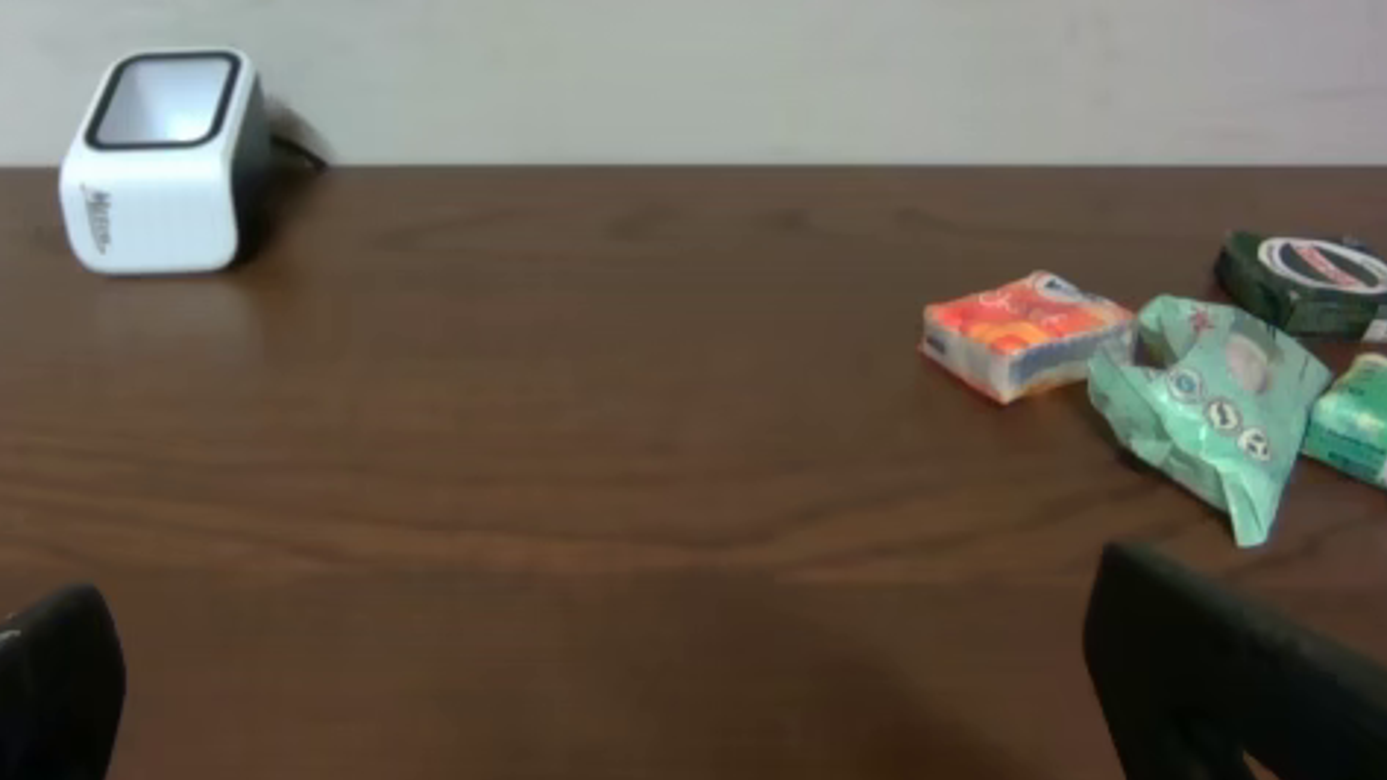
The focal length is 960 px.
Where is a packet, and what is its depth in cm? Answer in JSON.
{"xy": [1209, 411], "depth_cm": 34.0}
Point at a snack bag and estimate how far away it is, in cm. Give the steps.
Position in the image: (1013, 335)
Endpoints: (941, 363), (1117, 307)
Span in pixels = √((1117 - 941)² + (363 - 307)²) = 185 px
True span ≈ 7.8 cm
Depth = focal length · true span / span in pixels = 960 · 7.8 / 185 = 40.5 cm
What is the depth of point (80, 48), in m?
0.575
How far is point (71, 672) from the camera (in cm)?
8.1
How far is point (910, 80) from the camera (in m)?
0.575
